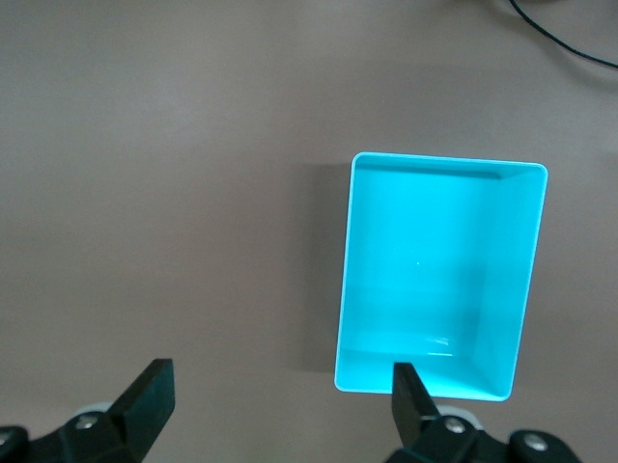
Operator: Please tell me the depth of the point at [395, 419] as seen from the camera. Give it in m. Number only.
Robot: 0.141
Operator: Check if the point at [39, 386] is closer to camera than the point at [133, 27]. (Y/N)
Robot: N
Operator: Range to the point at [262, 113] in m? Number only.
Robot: 0.543
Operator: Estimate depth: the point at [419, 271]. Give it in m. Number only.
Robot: 0.580
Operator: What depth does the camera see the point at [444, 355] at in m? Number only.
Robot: 0.602
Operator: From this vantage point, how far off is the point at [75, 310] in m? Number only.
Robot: 0.601
